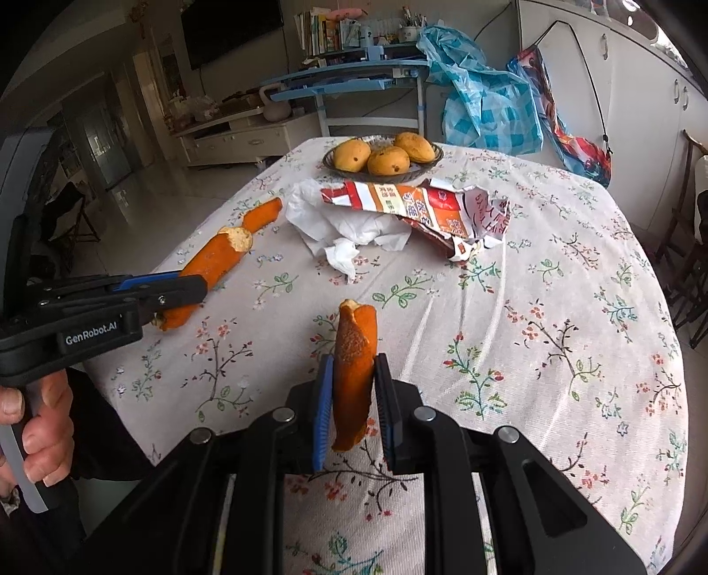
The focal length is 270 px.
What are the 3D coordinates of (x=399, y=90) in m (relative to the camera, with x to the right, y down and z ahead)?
(0.235, -1.072, 1.103)

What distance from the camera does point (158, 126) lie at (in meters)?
2.35

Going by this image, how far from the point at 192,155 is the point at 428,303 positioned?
2.61 meters

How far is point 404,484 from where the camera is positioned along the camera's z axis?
9.9 centimetres

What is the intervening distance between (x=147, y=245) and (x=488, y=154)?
5.741 ft

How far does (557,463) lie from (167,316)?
9.24 inches

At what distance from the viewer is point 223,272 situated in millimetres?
175

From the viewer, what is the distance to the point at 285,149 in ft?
4.50

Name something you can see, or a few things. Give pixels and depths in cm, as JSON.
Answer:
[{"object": "torn red-and-white snack wrapper", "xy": [424, 208], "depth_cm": 19.3}, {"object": "shorter peel strip", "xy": [354, 371], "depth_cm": 10.9}]

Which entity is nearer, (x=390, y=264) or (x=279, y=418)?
(x=279, y=418)

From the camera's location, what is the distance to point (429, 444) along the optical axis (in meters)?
0.07

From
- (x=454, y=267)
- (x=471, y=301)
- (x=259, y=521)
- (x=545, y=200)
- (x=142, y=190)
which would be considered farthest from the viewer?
(x=142, y=190)

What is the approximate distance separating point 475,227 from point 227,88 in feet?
8.04

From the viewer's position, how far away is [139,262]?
46.28 inches

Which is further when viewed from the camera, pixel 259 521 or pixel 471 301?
pixel 471 301

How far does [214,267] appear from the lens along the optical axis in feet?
0.55

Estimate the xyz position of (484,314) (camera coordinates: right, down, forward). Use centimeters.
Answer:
(8.2, 1.1, 15.7)

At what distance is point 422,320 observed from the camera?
0.16m
